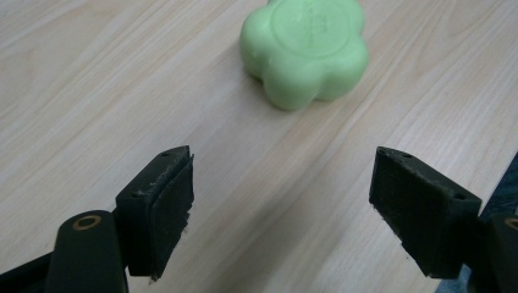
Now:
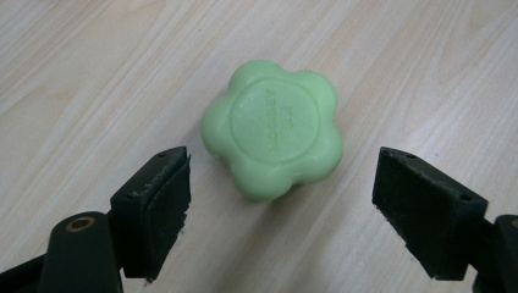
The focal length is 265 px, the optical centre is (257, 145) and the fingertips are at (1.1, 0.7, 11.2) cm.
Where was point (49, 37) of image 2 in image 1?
out of view
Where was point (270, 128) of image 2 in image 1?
[306, 29]
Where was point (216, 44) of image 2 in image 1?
out of view
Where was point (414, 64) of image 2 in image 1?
[427, 18]
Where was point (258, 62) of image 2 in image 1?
out of view
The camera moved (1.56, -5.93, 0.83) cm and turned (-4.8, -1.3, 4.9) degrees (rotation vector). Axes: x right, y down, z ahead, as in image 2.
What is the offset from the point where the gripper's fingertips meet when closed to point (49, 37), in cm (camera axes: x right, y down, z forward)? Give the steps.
Match in image 1: out of view, so can't triangulate
Depth ≈ 16.2 cm
Right of the camera ≈ -12.9 cm
Down from the camera ≈ -6.7 cm
From the fingertips = (right, down, depth) - fingertips = (-12.9, -6.7, 16.2) - (1.1, 0.7, 11.2) = (-14.0, -7.4, 5.0) cm
Is that point where the fingertips would close? no
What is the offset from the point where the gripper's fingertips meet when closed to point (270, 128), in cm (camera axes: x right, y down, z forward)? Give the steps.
Match in image 1: (306, 29)
Lens distortion: small
Without the rotation = (306, 29) rotated by (4.8, 1.3, -4.9) degrees = (303, -3)
Parallax in y = -3 - 128 = -131 px
Pixels from centre = -3 - 145 = -148 px
Depth = (focal length * move down - pixels from centre * move ahead) / parallax = (265 * (-5.93) - (-148) * 0.83) / (-131) = (-1571.45 - (-122.84)) / (-131) = -1448.61 / (-131) = 11.1 cm
Right of the camera = (x - centre x) * depth / focal length = (270 - 257) * 11.1 / 265 = 0.5 cm
Down from the camera = (y - centre y) * depth / focal length = (128 - 145) * 11.1 / 265 = -0.7 cm
From the fingertips = (right, down, depth) - fingertips = (0.5, -0.7, 11.1) - (1.1, 0.7, 11.2) = (-0.6, -1.4, -0.1) cm
Is that point where the fingertips would close? maybe
